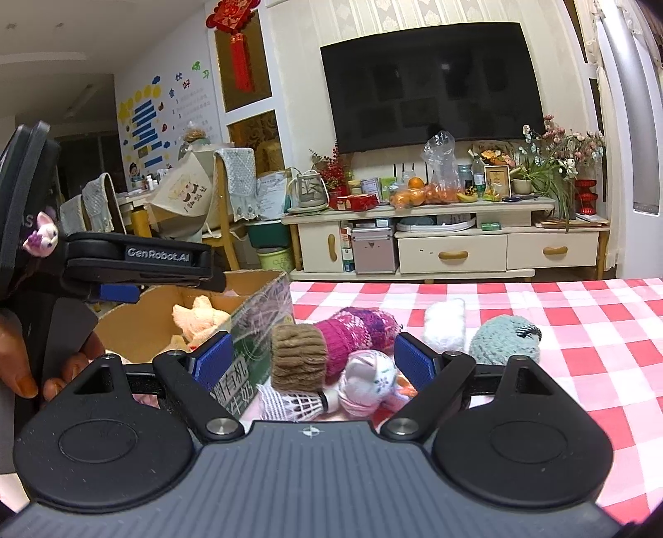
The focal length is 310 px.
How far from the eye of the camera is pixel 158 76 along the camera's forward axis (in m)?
2.14

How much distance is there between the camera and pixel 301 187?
66.38 inches

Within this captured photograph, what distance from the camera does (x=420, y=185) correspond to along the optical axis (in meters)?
1.38

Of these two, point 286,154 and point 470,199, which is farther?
point 286,154

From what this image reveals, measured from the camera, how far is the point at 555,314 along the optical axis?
1.072 feet

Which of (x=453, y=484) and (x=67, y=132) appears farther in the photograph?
(x=67, y=132)

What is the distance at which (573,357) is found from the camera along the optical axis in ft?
0.79

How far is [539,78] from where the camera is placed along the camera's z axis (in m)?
1.06

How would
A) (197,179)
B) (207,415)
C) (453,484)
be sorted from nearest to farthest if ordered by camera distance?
(453,484) → (207,415) → (197,179)

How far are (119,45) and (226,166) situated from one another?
2.11 metres

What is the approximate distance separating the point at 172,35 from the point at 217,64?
78.2 centimetres

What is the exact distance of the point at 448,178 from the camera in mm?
1297

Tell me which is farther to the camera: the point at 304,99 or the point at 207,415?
the point at 304,99

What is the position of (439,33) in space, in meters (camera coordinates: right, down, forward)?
(0.638, -1.218, 1.186)

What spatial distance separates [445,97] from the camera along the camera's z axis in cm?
131.3

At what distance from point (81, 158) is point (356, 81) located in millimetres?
3797

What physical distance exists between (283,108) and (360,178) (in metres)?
0.67

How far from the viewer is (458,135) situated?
135.7 centimetres

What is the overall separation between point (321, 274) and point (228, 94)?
55.73 inches

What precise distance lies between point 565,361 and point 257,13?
2366mm

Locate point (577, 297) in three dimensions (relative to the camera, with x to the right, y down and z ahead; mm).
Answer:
(401, 49, 349)

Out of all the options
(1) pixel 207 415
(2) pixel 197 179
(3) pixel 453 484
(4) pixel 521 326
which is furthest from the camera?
(2) pixel 197 179

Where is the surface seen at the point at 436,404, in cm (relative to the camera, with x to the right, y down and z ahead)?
(2.9, 3.3, 6.6)
